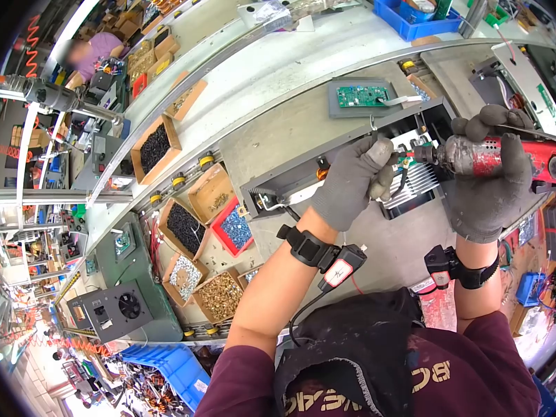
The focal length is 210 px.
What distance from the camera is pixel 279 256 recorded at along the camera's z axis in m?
0.270

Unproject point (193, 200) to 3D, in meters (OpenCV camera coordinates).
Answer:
(-0.314, -0.030, 0.750)

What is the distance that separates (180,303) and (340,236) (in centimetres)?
72.3

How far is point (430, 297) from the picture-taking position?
0.453 metres

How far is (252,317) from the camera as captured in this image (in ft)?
0.852

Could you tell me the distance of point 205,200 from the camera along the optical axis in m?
0.741

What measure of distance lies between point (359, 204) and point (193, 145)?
61.6 cm

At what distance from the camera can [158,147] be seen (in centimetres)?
70.0

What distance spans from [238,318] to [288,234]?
0.468ft

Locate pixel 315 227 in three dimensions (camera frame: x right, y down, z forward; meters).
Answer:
(0.046, 0.023, 0.256)

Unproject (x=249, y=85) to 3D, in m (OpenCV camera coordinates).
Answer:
(-0.097, -0.398, 0.607)

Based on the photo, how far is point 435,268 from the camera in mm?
204

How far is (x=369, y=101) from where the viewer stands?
45.6cm

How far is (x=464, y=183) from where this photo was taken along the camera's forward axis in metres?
0.149

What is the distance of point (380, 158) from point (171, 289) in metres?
0.909

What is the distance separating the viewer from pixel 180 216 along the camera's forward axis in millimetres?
772

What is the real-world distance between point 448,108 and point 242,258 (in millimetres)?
720

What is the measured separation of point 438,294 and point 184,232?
0.893m
